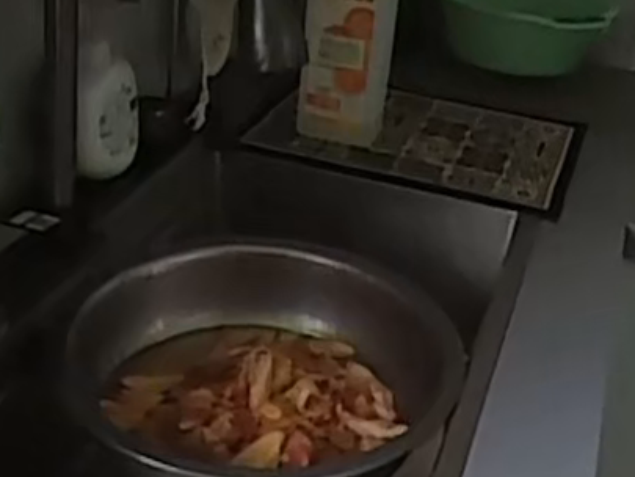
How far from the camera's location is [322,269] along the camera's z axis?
3.380ft

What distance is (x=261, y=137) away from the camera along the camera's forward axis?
1250mm

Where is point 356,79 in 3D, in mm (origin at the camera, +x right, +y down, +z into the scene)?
(44, -179, 1175)

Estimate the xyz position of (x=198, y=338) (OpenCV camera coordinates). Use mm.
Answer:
(-114, 95, 1014)

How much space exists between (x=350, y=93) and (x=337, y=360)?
0.324 m

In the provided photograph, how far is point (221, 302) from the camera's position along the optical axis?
1.030 m

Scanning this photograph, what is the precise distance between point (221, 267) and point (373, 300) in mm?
152

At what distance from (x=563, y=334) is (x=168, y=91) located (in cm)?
50.7

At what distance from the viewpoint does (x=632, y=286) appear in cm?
112.8

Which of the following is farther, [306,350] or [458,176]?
[458,176]

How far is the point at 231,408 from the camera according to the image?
898mm

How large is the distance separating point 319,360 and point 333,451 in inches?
5.67

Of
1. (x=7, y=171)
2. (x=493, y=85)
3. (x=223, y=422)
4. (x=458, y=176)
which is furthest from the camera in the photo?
(x=493, y=85)

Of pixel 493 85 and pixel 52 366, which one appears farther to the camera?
pixel 493 85

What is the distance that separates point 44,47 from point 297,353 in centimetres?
36.1

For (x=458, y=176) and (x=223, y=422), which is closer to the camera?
(x=223, y=422)

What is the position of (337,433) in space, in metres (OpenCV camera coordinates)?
(0.018, 0.166, 0.900)

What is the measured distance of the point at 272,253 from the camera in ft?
3.388

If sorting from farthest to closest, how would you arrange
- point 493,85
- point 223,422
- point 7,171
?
point 493,85
point 7,171
point 223,422

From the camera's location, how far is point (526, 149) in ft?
3.970

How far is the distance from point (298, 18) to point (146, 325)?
0.354m

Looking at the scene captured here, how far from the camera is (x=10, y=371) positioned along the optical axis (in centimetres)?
85.2

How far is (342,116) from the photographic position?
1.199m
